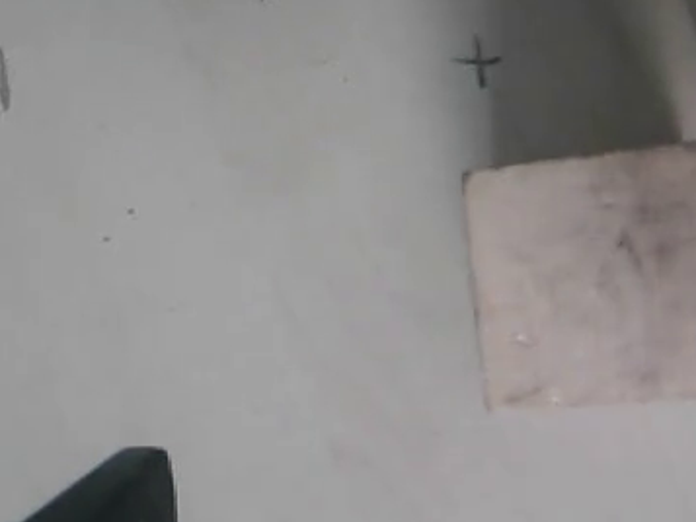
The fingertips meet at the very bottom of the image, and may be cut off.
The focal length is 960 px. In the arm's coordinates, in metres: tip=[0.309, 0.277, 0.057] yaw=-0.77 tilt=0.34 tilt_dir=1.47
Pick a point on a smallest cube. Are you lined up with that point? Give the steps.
Smallest cube: pixel (595, 271)
Spot straight below the gripper: (502, 429)
Gap right in the image ≈ 0.014 m
Gap up in the image ≈ 0.026 m
Image right, in the arm's axes = (cos(yaw), sin(yaw)) = (cos(-0.77), sin(-0.77)) = (0.718, -0.696)
Image up, in the arm's axes = (-sin(yaw), cos(yaw)) = (0.696, 0.718)
Move = gap right × image right + gap up × image up = 0.014 × (0.718, -0.696) + 0.026 × (0.696, 0.718) = (0.028, 0.009) m
Target = tip + move = (0.309, 0.277) + (0.028, 0.009) = (0.337, 0.286) m
Length of the move = √(0.028² + 0.009²) = 0.029 m
Lined up (within 0.02 m)? 0.029 ≥ 0.02, so no
